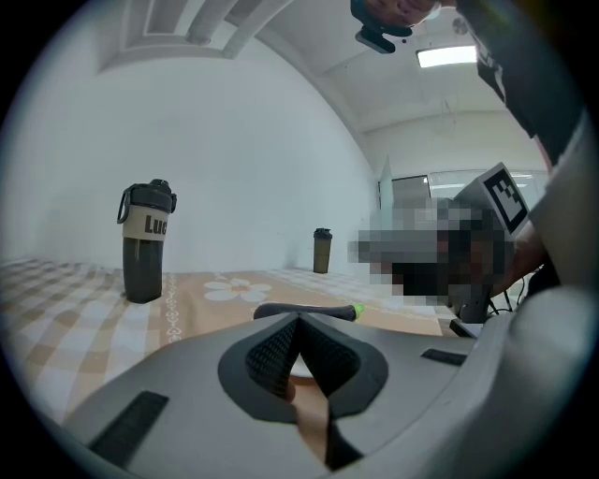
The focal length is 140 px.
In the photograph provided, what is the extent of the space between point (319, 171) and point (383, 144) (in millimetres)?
2397

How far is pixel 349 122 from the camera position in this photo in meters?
1.908

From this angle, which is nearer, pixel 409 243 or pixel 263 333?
pixel 263 333

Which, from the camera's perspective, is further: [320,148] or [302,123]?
[320,148]

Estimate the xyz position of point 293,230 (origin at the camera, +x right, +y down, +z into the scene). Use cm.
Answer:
(-3.2, -4.7, 75.9)

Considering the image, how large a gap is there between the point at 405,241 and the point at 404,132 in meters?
3.348

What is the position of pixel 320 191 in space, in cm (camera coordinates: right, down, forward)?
(14.7, -33.4, 94.4)

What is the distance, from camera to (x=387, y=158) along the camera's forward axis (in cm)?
153.1

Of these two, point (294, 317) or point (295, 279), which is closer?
point (294, 317)

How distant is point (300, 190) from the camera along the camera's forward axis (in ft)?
2.616

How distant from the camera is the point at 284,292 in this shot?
1.118 feet

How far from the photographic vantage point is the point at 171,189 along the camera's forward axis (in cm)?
35.1

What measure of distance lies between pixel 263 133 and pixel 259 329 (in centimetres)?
79.8

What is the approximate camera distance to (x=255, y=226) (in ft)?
1.934

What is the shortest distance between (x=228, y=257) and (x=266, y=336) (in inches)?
19.85

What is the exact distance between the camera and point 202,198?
1.410ft

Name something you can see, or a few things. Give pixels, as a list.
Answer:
- eggplant (304, 310)
- bottle (144, 244)

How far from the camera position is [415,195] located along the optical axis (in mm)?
2016
